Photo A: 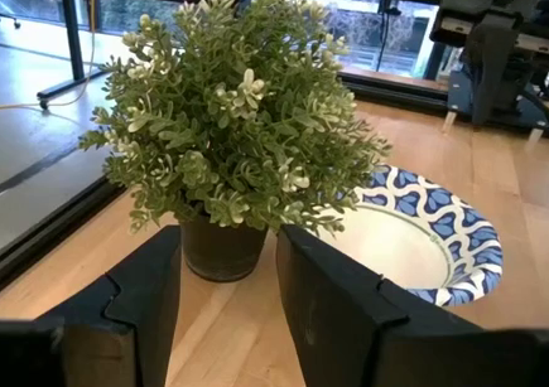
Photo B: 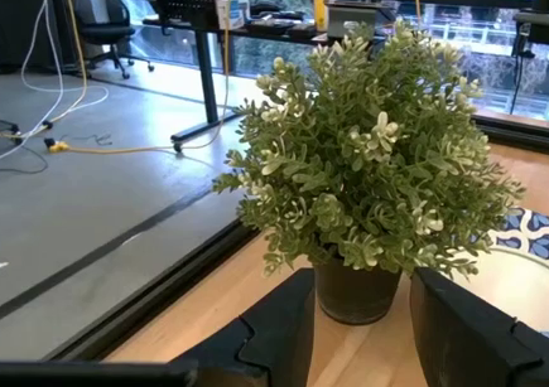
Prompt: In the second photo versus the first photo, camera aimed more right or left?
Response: left

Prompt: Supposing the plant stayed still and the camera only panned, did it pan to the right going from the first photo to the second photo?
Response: no

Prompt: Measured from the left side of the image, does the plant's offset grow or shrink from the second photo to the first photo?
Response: shrink

